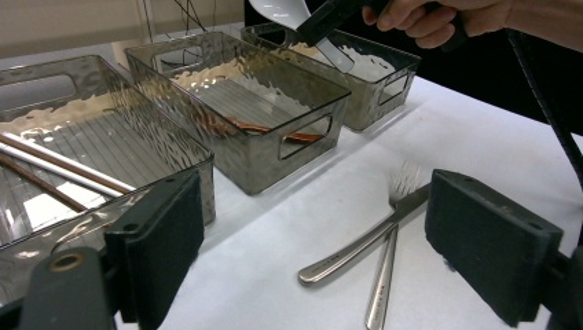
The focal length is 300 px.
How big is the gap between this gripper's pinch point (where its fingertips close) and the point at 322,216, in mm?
190

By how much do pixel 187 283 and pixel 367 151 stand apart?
0.263 metres

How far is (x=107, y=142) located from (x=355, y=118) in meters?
0.314

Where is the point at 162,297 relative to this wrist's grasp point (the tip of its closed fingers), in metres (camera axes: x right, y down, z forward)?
(-0.040, 0.024, -0.043)

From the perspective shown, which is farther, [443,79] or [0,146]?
[443,79]

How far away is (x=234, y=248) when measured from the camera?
0.261 m

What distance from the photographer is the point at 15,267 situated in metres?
0.168

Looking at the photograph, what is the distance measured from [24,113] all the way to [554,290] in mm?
477

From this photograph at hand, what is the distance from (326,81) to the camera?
36.3 centimetres

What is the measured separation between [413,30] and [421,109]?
24.9 centimetres

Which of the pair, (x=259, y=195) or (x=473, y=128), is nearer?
(x=259, y=195)

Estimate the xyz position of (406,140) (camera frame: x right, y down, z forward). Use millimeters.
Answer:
(162, -34, 418)

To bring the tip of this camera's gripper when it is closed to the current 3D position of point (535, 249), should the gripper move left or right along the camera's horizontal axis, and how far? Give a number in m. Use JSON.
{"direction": "right", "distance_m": 0.042}

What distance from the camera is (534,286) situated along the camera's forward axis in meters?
0.065

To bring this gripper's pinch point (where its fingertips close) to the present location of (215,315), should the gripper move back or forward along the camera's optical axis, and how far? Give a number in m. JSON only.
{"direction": "forward", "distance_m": 0.103}

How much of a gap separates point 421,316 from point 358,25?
1.125 m

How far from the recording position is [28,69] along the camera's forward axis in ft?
1.051

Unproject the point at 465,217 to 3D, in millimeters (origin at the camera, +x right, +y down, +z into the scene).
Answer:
(47, 14, 80)

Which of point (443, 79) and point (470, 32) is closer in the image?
point (470, 32)

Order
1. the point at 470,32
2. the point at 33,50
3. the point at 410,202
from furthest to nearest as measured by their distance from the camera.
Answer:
the point at 33,50, the point at 410,202, the point at 470,32

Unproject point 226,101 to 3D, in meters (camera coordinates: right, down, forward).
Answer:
(-0.098, -0.097, 0.450)

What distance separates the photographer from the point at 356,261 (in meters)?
0.262

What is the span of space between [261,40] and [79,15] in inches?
49.19

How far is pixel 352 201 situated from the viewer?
318mm

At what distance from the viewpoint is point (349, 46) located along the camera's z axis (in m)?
0.534

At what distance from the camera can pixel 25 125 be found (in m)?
0.351

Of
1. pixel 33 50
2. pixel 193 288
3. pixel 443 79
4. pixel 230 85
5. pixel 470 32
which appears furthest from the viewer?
pixel 33 50
